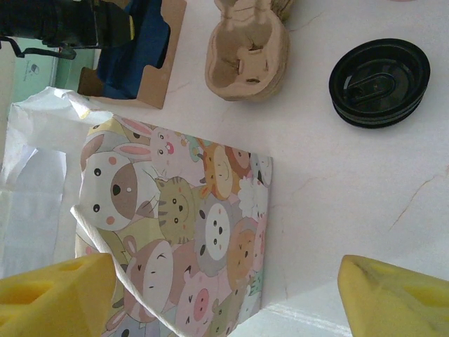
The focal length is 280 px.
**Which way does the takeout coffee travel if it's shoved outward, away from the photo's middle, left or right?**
Right

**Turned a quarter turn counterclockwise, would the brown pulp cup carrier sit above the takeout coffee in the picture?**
No

